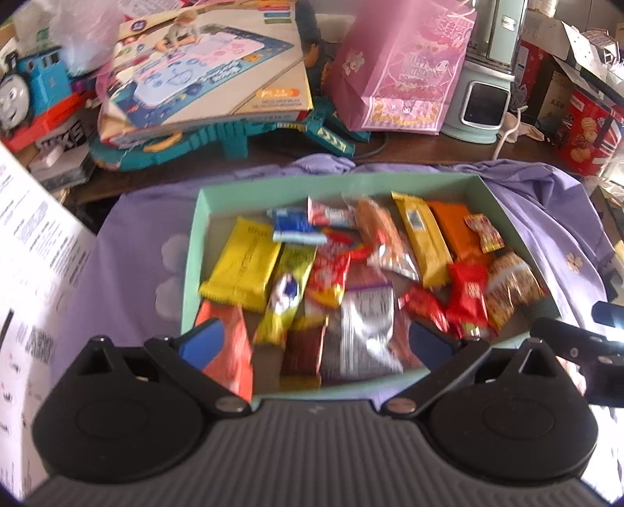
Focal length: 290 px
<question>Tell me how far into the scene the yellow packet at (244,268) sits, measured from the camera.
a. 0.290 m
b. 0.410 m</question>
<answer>a. 0.290 m</answer>
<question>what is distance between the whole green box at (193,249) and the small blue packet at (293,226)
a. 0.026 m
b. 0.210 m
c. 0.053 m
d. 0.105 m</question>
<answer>d. 0.105 m</answer>
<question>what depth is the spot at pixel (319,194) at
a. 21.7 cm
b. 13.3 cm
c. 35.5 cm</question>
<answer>c. 35.5 cm</answer>
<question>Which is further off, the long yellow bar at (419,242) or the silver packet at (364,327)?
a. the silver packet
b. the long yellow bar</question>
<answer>b. the long yellow bar</answer>
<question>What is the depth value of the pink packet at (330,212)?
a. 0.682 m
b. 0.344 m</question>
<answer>b. 0.344 m</answer>
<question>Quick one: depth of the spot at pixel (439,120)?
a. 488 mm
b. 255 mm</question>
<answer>a. 488 mm</answer>
